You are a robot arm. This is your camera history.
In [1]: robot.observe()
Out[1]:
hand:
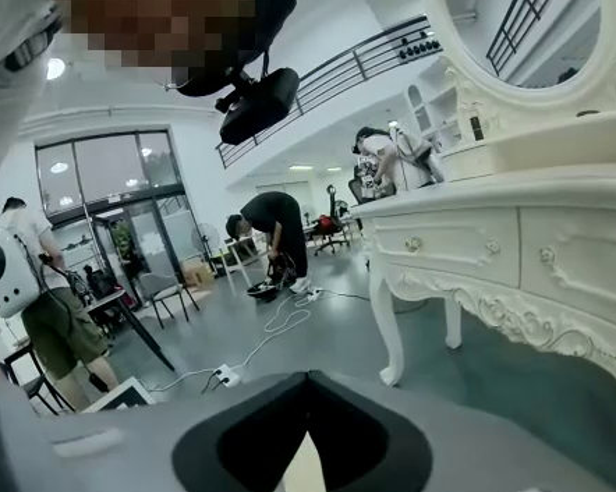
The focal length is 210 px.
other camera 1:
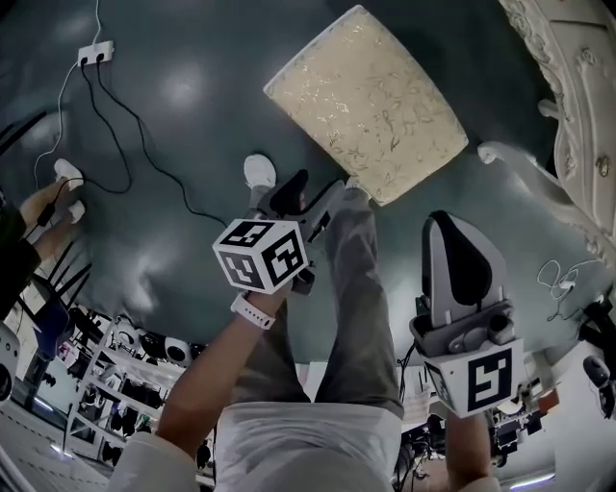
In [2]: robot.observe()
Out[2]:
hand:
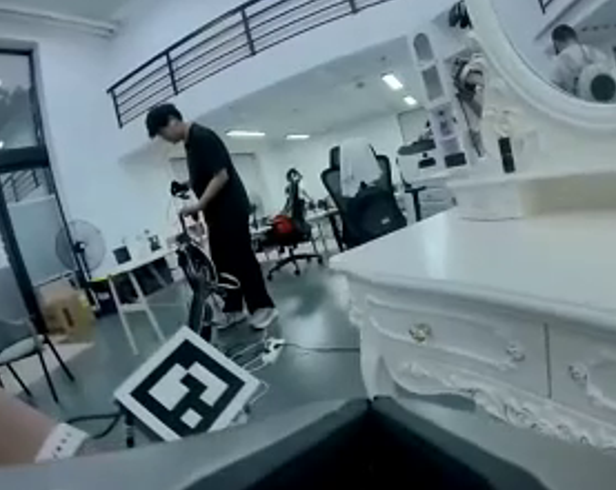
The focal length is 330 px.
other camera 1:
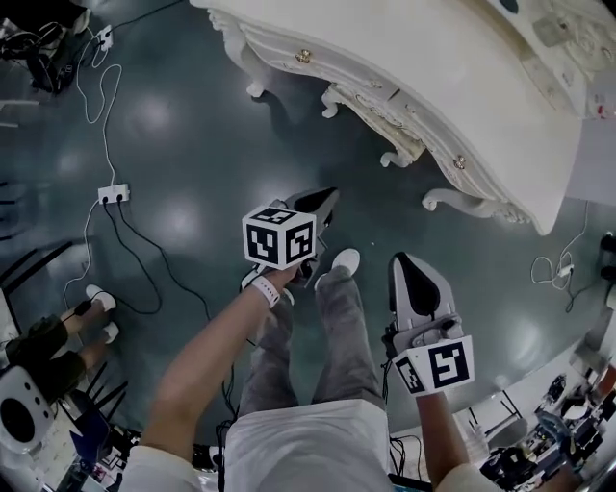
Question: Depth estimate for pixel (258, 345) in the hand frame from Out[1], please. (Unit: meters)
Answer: 1.46 m

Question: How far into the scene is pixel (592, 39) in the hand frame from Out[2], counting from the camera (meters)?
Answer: 0.44 m

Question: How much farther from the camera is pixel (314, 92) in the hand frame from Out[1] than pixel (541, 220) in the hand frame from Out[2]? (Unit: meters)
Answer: 3.45 m

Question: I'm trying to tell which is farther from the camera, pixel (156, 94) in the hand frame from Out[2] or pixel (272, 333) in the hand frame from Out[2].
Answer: Pixel (156, 94) in the hand frame from Out[2]

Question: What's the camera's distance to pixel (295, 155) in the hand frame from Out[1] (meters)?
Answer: 5.18 m

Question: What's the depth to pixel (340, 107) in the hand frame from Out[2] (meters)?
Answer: 5.12 m

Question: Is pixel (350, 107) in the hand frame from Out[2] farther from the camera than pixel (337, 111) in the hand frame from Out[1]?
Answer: Yes

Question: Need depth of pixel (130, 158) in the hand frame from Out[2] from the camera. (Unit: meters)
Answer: 5.76 m

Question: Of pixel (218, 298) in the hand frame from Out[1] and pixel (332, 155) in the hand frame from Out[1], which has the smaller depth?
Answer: Pixel (218, 298) in the hand frame from Out[1]

